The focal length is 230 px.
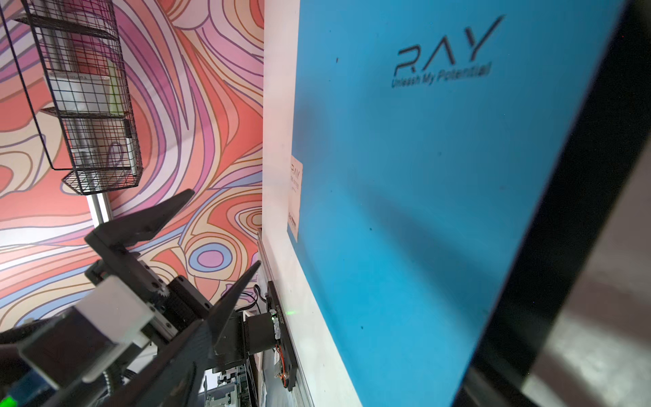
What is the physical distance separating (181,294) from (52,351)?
130mm

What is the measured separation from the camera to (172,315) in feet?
0.743

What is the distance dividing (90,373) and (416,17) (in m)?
0.221

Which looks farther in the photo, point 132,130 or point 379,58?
point 132,130

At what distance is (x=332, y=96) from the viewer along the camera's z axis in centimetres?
16.2

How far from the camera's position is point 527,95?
6.1 cm

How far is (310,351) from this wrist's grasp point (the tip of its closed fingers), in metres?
0.248

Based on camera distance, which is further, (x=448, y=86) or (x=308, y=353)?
(x=308, y=353)

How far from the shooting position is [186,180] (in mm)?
598

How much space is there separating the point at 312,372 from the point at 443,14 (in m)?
0.353

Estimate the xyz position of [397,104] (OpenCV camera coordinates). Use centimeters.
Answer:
(3.7, -4.1, 10.1)

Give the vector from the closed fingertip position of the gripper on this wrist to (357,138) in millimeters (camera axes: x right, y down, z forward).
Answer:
(26, -85, 38)

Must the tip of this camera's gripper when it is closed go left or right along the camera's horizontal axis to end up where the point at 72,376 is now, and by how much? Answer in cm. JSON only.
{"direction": "left", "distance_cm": 11.8}

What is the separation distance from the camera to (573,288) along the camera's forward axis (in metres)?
0.069

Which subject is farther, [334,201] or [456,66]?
[334,201]

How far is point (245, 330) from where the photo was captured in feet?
1.426

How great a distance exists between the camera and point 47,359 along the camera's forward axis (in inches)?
4.35

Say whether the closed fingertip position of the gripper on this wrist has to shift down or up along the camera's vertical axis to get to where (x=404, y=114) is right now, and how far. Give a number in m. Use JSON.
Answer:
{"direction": "up", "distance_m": 0.086}

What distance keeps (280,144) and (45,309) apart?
75.0cm

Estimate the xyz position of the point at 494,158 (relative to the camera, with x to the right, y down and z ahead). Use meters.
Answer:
(0.056, -0.013, 0.070)

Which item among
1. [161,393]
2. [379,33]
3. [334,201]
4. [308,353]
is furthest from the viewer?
[308,353]

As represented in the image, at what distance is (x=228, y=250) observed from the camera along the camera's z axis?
703mm

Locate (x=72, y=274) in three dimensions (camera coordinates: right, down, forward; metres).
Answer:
(-0.619, 0.172, 0.582)

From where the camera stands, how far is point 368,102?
12.2 cm

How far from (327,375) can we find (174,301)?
18.2cm

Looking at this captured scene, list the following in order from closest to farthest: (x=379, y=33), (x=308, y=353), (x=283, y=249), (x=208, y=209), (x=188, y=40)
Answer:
(x=379, y=33) → (x=308, y=353) → (x=283, y=249) → (x=188, y=40) → (x=208, y=209)

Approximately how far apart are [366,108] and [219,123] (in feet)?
1.790
